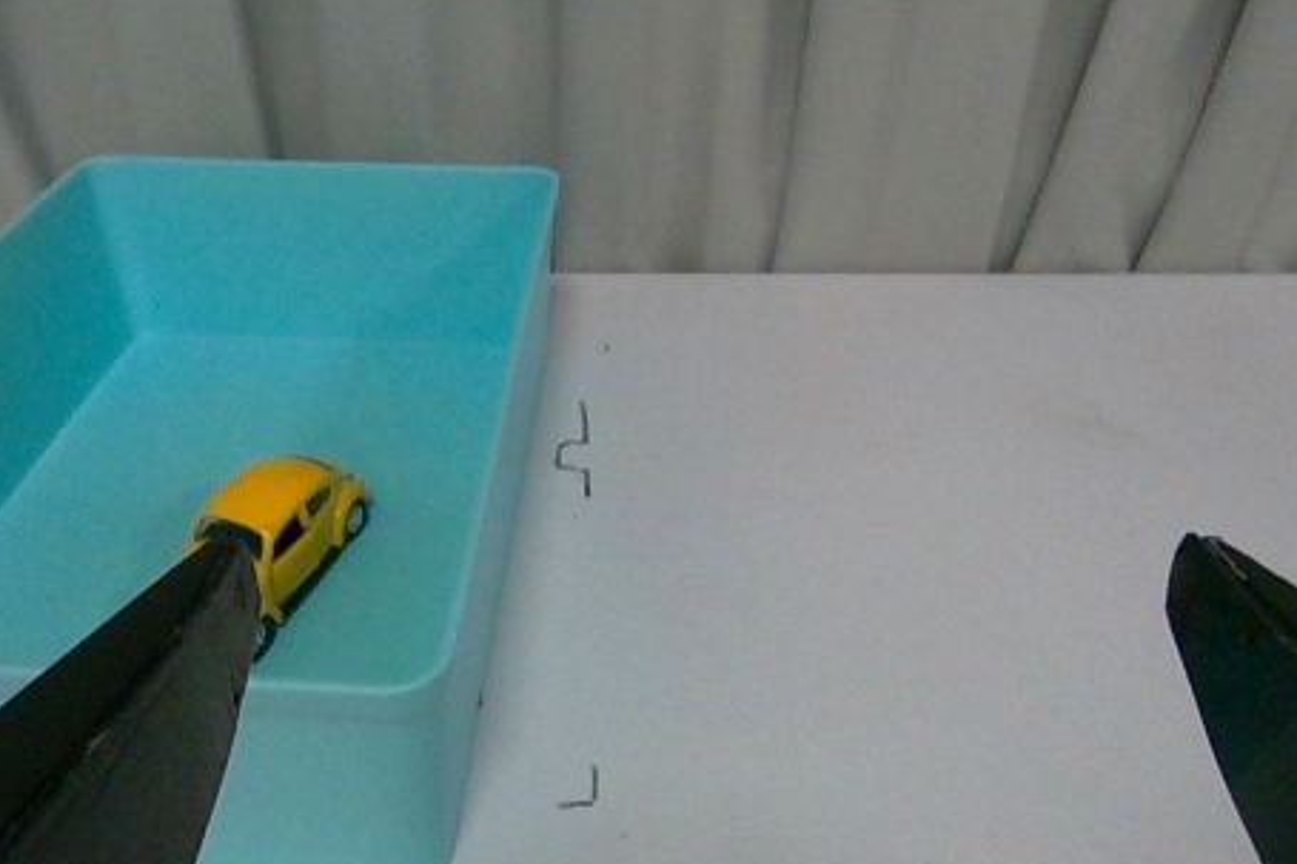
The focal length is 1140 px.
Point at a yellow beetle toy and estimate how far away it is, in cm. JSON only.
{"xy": [283, 523], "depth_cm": 40.3}
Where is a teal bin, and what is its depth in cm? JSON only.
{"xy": [497, 463], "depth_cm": 37.1}
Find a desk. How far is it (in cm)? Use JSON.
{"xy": [964, 523], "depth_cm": 48.7}
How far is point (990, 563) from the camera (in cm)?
46.6
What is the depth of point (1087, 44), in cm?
56.1
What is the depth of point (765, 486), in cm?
50.6
